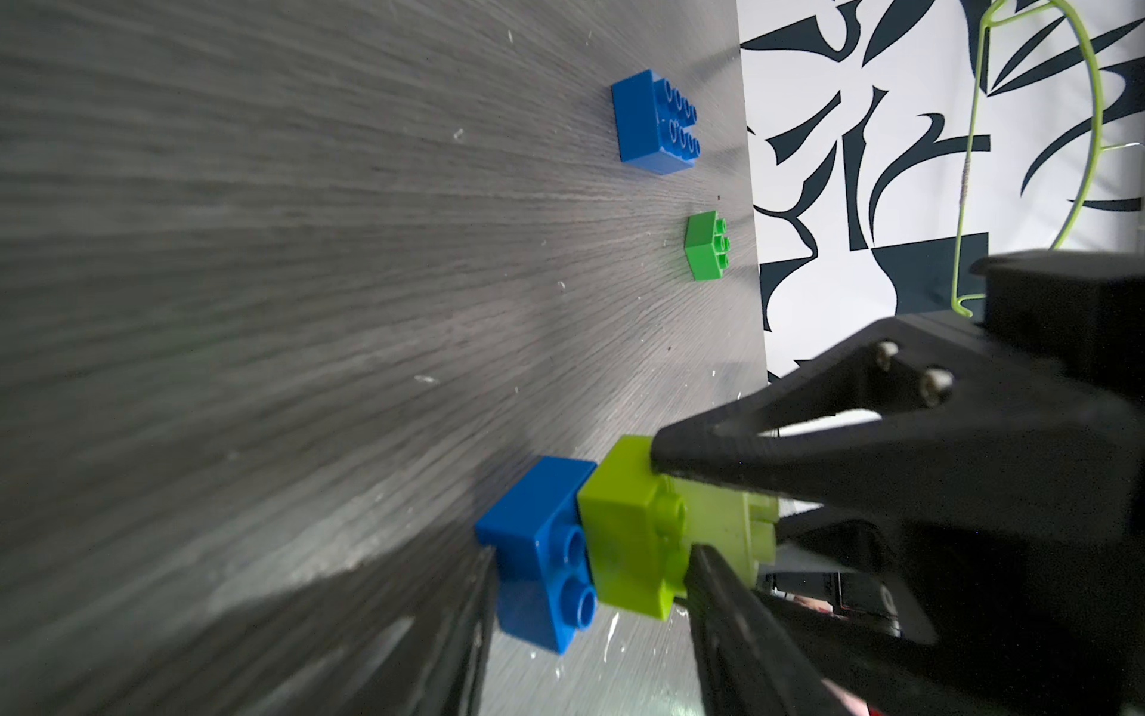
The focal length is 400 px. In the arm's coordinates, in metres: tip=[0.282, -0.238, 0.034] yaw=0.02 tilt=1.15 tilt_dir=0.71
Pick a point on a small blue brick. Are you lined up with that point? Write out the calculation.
Small blue brick: at (546, 602)
Going straight down, the gripper lands at: (577, 569)
Offset right in the image ~ -0.008 m
Offset up in the image ~ -0.005 m
Image right, in the arm's axes = (cos(yaw), sin(yaw)) = (cos(0.02), sin(0.02)) = (1.000, 0.020)
Image up, in the arm's axes = (-sin(yaw), cos(yaw)) = (-0.020, 1.000)
Move = offset right * image right + offset up * image up = -0.008 * (1.000, 0.020) + (-0.005) * (-0.020, 1.000) = (-0.008, -0.005) m
Goal = tip + move = (0.282, -0.238) + (-0.008, -0.005) = (0.274, -0.243) m
Distance to move = sqrt((-0.008)**2 + (-0.005)**2) = 0.009 m
Lined up (within 0.02 m)? 0.009 < 0.02, so yes
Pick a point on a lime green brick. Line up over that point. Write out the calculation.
Lime green brick: at (705, 244)
Going straight down, the gripper lands at: (577, 569)
Offset right in the image ~ 0.165 m
Offset up in the image ~ 0.133 m
Image right, in the arm's axes = (cos(yaw), sin(yaw)) = (cos(0.02), sin(0.02)) = (1.000, 0.020)
Image up, in the arm's axes = (-sin(yaw), cos(yaw)) = (-0.020, 1.000)
Move = offset right * image right + offset up * image up = 0.165 * (1.000, 0.020) + 0.133 * (-0.020, 1.000) = (0.162, 0.136) m
Goal = tip + move = (0.282, -0.238) + (0.162, 0.136) = (0.444, -0.102) m
Distance to move = sqrt(0.162**2 + 0.136**2) = 0.212 m
Lined up already (within 0.02 m)? 0.212 >= 0.02, so no
